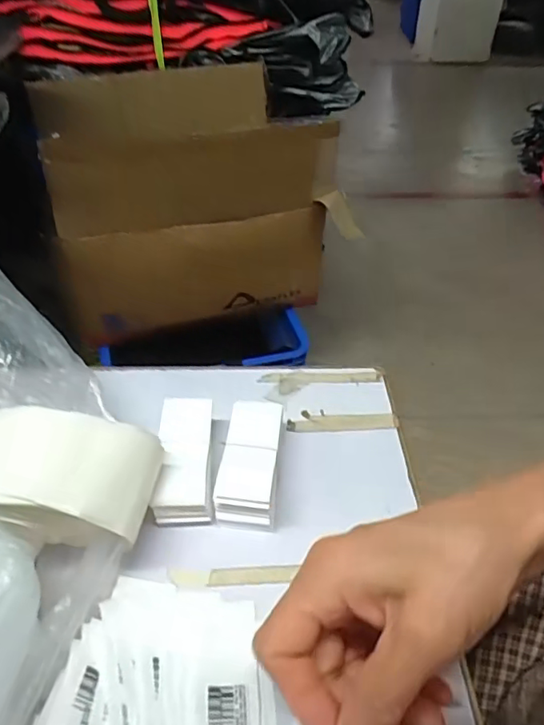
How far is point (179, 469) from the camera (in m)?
0.320
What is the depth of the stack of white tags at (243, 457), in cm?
33.3
